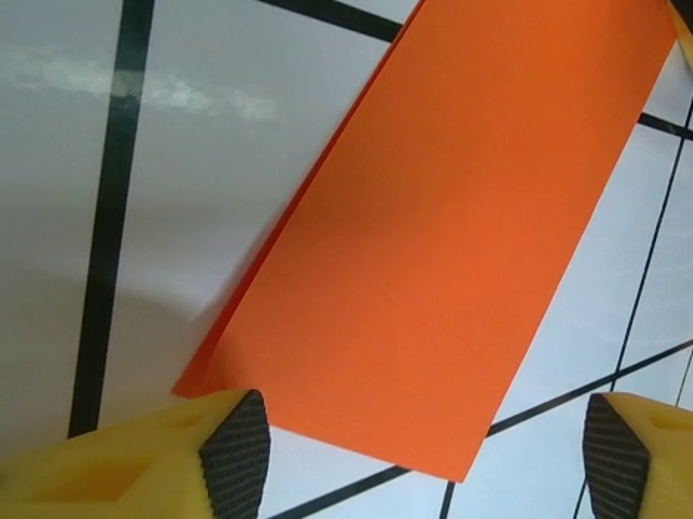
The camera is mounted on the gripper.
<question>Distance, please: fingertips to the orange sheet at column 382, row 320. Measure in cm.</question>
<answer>approx. 3.4 cm</answer>
